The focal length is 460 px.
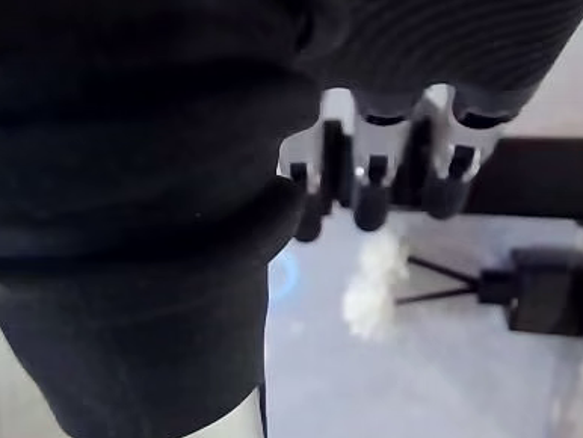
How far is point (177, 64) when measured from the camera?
1.85 inches

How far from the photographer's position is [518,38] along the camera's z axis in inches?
2.87

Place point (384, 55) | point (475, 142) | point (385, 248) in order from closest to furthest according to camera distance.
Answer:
point (384, 55)
point (475, 142)
point (385, 248)

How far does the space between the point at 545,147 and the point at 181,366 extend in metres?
0.238

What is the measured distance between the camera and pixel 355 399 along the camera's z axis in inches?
13.23

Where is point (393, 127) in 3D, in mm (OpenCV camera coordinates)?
(28, -24, 124)

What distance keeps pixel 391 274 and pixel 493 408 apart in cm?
12.9

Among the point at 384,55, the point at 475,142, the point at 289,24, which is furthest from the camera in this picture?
the point at 475,142

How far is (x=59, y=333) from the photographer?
0.055m

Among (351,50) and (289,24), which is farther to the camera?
(351,50)

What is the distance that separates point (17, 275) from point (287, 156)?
0.286ft

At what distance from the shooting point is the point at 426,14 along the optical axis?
2.68 inches

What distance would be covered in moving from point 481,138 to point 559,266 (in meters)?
0.174

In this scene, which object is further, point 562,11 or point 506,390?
point 506,390

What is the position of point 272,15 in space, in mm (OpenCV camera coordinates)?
(-2, -21, 51)

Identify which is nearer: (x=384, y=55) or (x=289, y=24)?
(x=289, y=24)

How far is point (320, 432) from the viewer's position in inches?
13.64

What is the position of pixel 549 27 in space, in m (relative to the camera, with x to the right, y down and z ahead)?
(0.040, -0.030, 0.072)

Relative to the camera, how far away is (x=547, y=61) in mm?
85

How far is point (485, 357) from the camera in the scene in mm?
302

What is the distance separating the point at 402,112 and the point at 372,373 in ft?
0.875

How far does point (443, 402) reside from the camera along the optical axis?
12.34 inches
